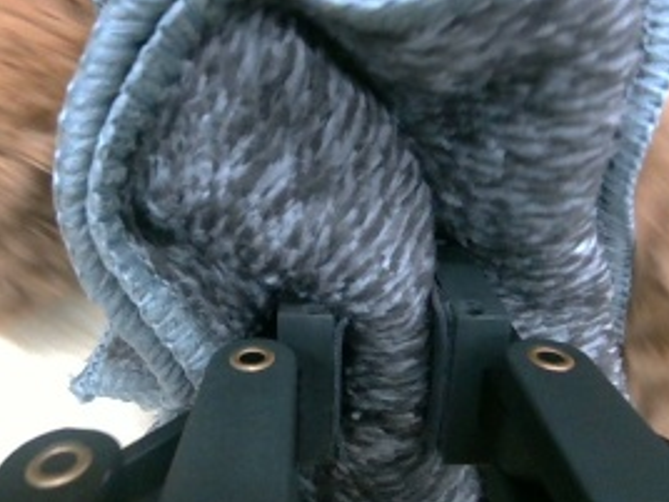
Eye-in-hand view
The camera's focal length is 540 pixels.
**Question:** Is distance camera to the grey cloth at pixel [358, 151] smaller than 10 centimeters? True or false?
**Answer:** true

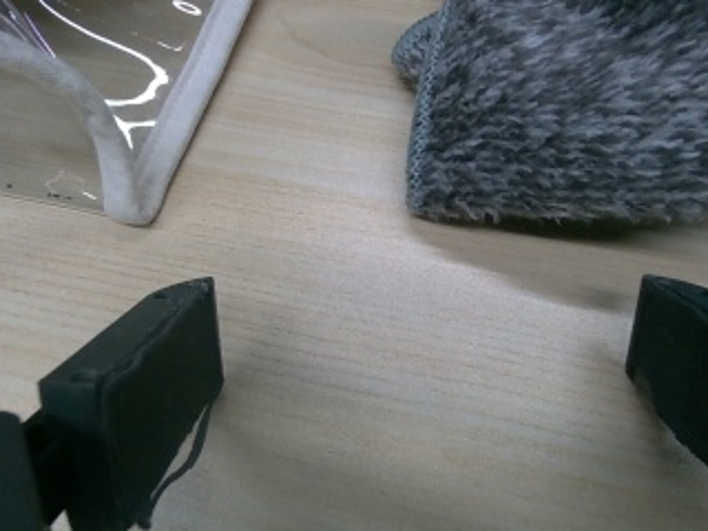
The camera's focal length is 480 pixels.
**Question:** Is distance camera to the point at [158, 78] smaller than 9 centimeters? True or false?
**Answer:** false

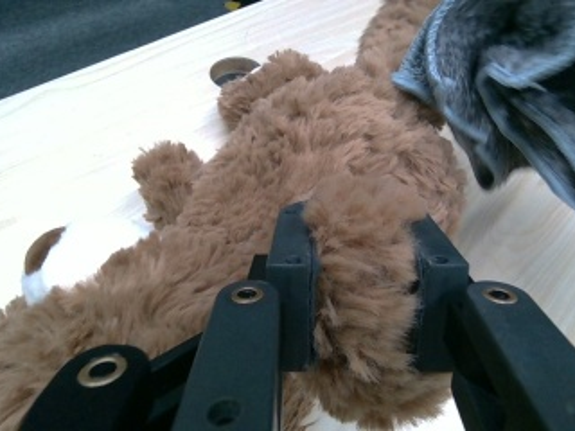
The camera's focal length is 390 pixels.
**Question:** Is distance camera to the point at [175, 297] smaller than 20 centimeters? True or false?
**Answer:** true

